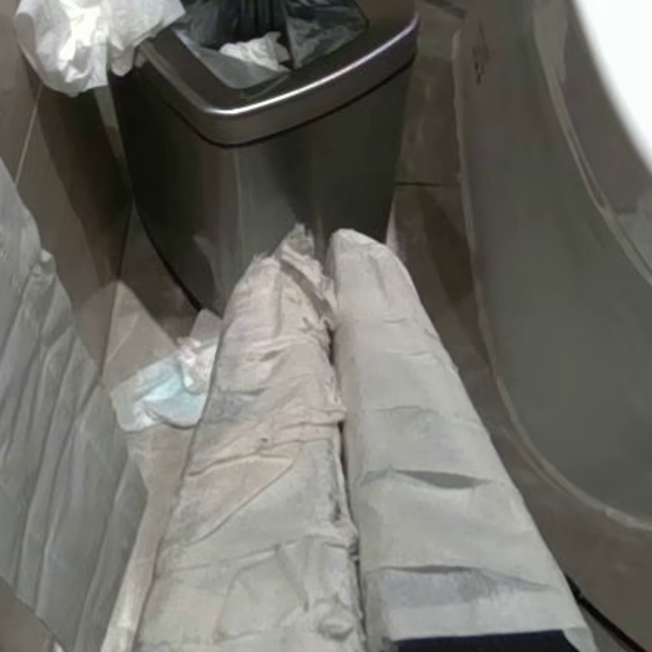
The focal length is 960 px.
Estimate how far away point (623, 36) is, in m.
0.449
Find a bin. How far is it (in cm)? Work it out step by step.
Position in the image: (256, 143)
Endpoints: (116, 116), (415, 43)
Apparent size = sqrt((415 - 116)^2 + (116 - 43)^2) = 308 px
True size ≈ 22.4 cm
Distance = focal length * true size / apparent size = 960 * 22.4 / 308 = 69.8 cm
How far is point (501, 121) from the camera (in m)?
0.809
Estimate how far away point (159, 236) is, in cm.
84.0
